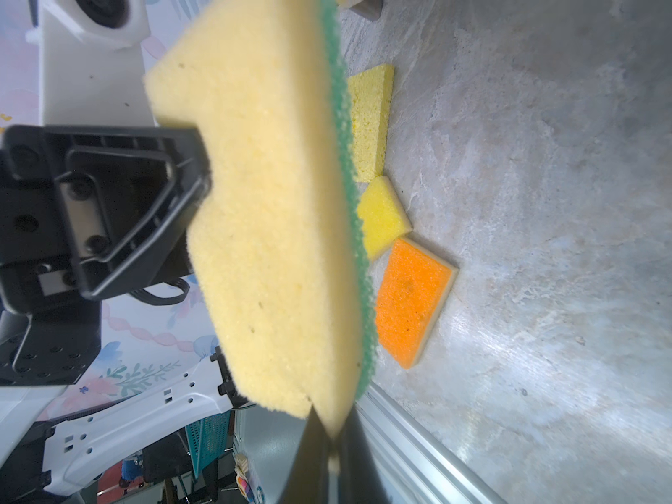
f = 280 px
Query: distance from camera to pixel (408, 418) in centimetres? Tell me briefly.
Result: Estimated at 32.8 centimetres.
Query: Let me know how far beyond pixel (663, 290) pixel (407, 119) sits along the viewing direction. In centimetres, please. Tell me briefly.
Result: 14.0 centimetres.
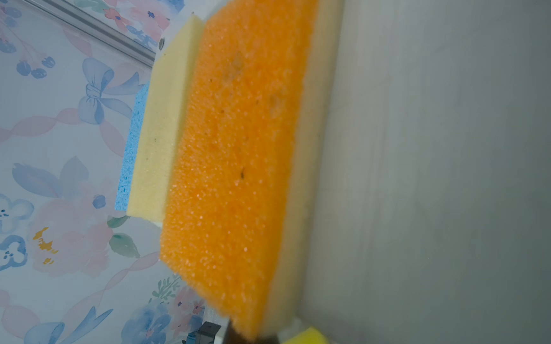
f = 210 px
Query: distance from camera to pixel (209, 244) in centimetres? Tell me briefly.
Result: Estimated at 7.8 centimetres.
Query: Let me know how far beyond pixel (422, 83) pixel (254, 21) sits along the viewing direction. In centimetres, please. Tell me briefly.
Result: 2.7 centimetres.
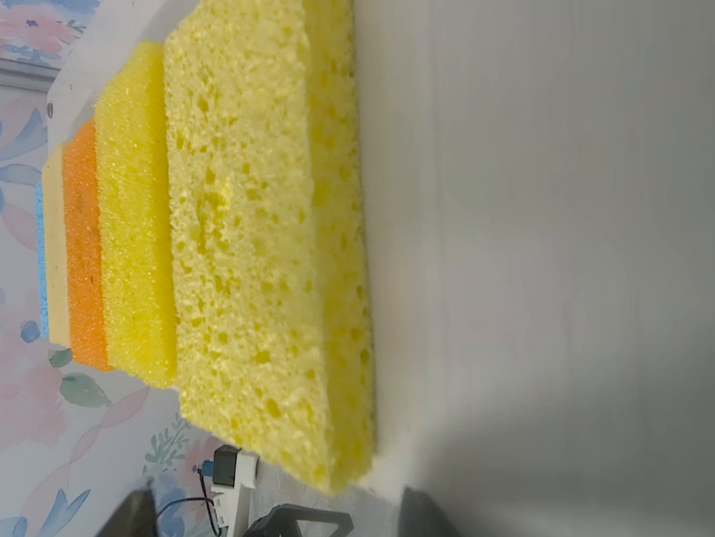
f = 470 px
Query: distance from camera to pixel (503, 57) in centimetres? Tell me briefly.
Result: Estimated at 8.4 centimetres.
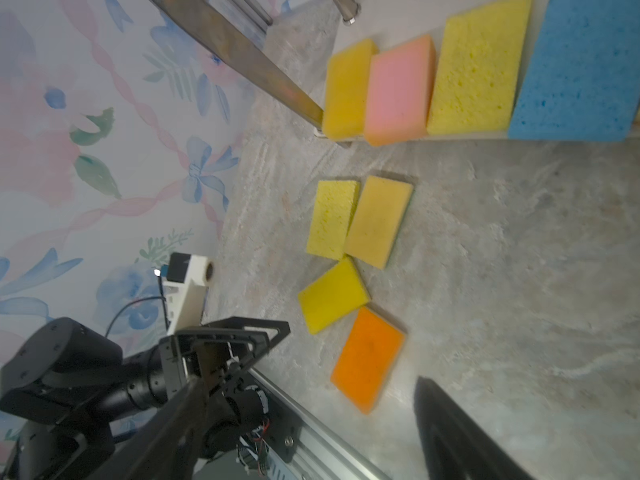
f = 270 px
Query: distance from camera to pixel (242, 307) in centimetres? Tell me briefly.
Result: Estimated at 56.9 centimetres.
